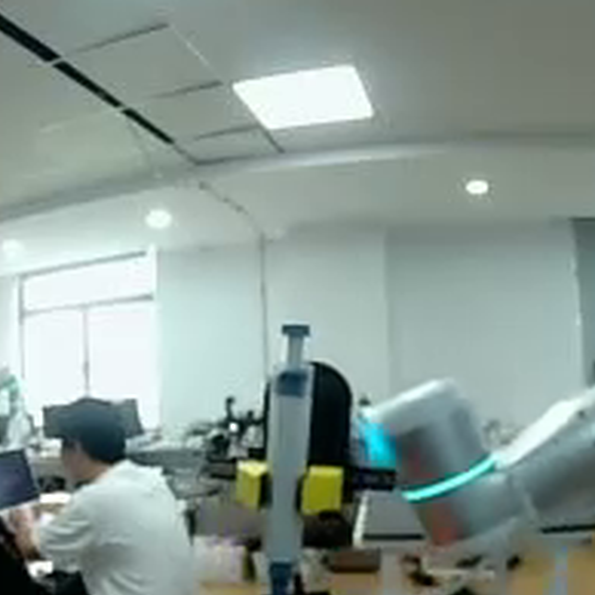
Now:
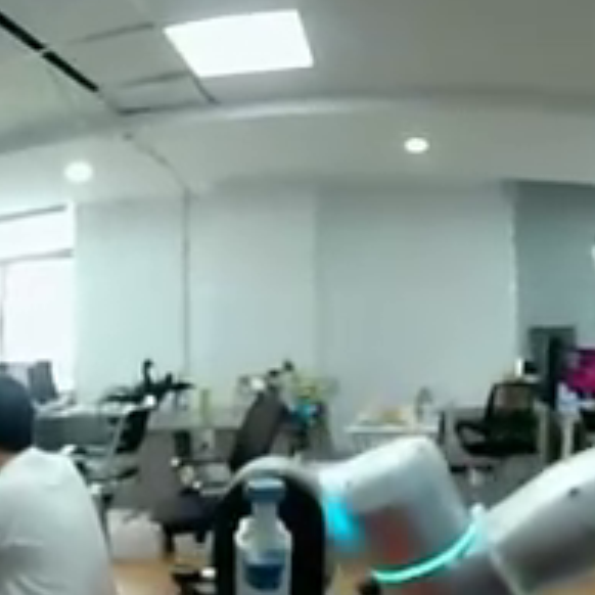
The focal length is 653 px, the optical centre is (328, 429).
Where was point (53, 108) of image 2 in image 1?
[132, 160]
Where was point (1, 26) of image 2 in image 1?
[82, 85]
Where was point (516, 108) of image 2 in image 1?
[566, 147]
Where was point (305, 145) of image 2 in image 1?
[371, 190]
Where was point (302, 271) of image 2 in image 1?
[374, 310]
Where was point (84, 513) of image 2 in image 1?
[172, 520]
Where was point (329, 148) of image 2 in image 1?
[394, 192]
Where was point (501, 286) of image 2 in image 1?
[566, 320]
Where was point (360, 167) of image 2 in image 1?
[424, 209]
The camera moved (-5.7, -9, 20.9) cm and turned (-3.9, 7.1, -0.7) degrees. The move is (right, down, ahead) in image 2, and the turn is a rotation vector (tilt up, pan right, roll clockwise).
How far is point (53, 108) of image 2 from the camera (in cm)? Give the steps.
In image 1: (132, 160)
Lens distortion: too large to triangulate
Estimated depth ≈ 312.4 cm
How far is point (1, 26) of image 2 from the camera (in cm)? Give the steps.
In image 1: (82, 85)
Lens distortion: too large to triangulate
Estimated depth ≈ 205.5 cm
